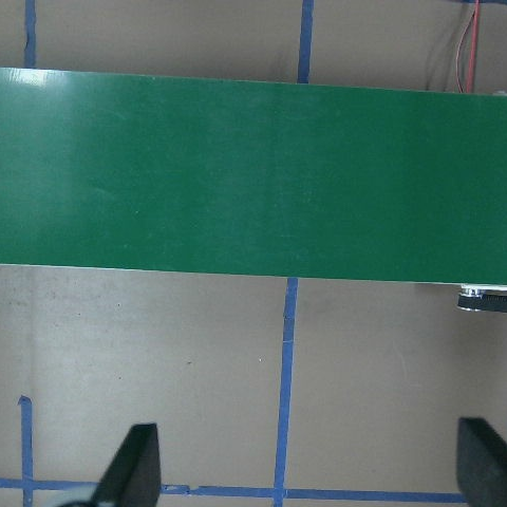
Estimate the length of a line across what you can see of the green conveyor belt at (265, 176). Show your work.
True size ≈ 14.5 cm
Endpoints: (261, 273), (270, 84)
Apparent size = √((270 - 261)² + (273 - 84)²) = 189 px
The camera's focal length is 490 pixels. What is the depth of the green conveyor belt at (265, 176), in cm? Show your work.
Distance from the camera = focal length · true size / apparent size = 490 · 14.5 / 189 = 37.6 cm
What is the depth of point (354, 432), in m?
0.483
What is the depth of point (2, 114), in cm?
36.9
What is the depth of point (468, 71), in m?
0.443
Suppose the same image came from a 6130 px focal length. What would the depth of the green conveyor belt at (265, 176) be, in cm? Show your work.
Distance from the camera = focal length · true size / apparent size = 6130 · 14.5 / 189 = 470.3 cm
